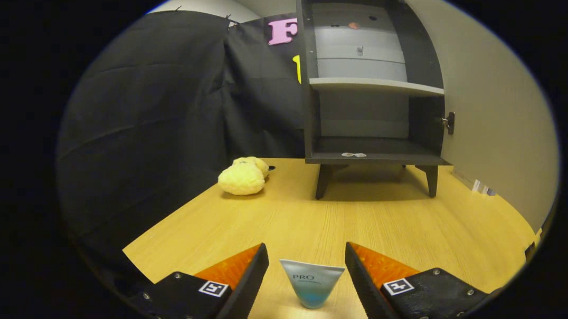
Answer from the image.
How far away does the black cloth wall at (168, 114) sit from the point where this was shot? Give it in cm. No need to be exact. roughly 71 centimeters
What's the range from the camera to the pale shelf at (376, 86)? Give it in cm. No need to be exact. roughly 31 centimeters
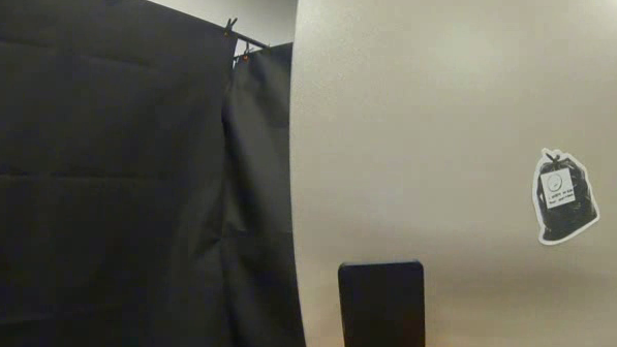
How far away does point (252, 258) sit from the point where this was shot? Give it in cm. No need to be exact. roughly 94 centimeters
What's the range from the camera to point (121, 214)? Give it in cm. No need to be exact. roughly 83 centimeters
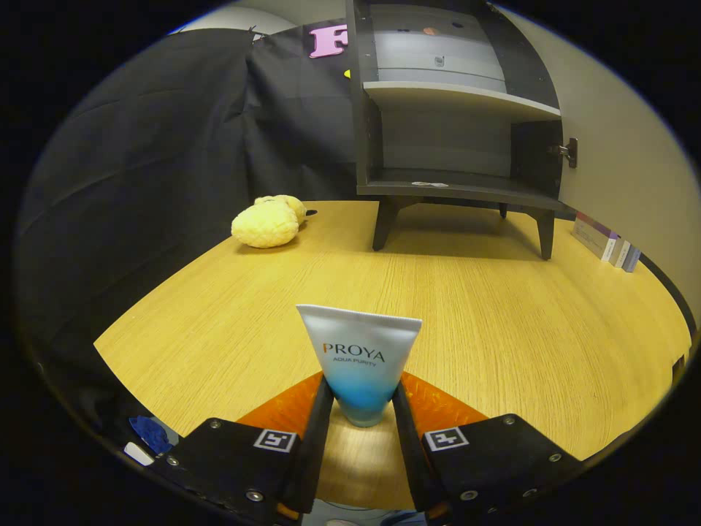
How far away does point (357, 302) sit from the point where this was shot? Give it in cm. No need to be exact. roughly 28 centimeters
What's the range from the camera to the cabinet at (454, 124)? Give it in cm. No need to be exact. roughly 45 centimeters
